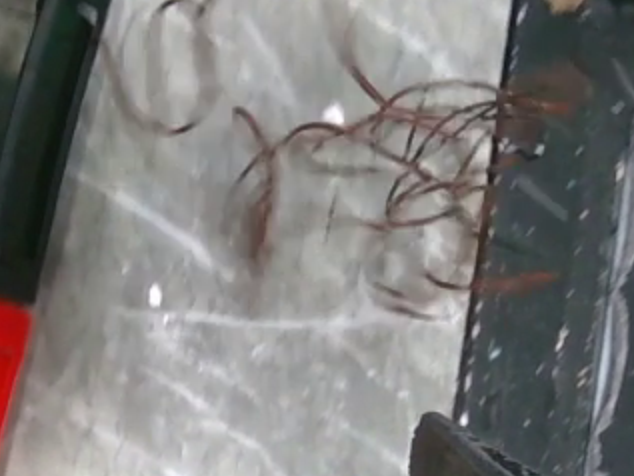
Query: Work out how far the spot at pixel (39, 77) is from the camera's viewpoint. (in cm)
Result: 25.8 centimetres
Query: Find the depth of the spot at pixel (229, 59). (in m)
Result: 0.327 metres
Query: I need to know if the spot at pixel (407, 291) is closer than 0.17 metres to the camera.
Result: no
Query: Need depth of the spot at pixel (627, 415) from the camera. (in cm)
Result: 36.0 centimetres
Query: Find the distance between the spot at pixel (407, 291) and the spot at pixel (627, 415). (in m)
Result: 0.117 metres
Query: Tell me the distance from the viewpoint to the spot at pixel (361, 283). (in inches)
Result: 13.1 inches
